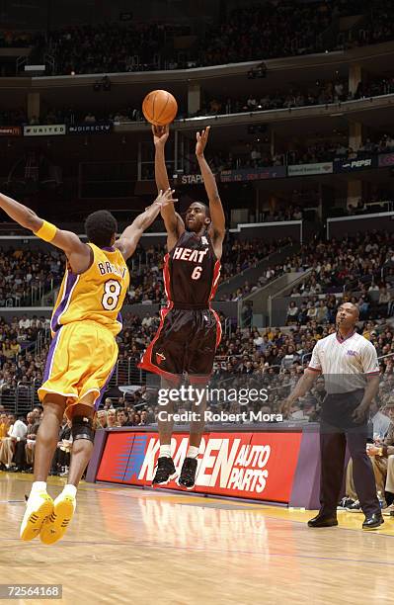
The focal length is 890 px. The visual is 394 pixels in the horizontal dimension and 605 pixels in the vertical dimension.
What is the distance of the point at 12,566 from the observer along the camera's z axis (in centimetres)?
595

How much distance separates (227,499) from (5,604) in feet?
28.9

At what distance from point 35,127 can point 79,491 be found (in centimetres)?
2923

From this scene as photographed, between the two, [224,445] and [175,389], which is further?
[224,445]

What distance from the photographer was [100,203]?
44.3 m

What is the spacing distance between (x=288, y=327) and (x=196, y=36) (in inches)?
799

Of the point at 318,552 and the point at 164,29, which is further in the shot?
the point at 164,29

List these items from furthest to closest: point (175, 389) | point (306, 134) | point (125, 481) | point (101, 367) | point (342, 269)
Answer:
point (306, 134), point (342, 269), point (125, 481), point (175, 389), point (101, 367)

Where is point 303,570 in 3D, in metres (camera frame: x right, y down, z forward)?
(0.72, 1.81, 5.98)

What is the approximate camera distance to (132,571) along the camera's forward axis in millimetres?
5848

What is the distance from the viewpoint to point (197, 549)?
7.18m

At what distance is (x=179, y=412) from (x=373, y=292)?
58.7 feet

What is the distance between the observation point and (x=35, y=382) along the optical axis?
26.8 metres

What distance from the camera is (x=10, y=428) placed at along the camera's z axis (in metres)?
22.5

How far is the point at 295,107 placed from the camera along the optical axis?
38.4 meters

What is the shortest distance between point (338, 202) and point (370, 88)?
620cm

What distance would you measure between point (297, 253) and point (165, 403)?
2851 centimetres

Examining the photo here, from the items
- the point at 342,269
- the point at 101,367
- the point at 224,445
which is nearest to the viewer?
the point at 101,367

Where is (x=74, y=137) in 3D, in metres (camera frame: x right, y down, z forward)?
(-5.91, -7.94, 42.88)

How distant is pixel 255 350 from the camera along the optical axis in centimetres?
2525

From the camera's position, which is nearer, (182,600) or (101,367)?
(182,600)

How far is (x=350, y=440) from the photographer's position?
9367 millimetres

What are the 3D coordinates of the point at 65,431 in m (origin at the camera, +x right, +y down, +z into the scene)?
(-2.90, 2.85, 19.62)
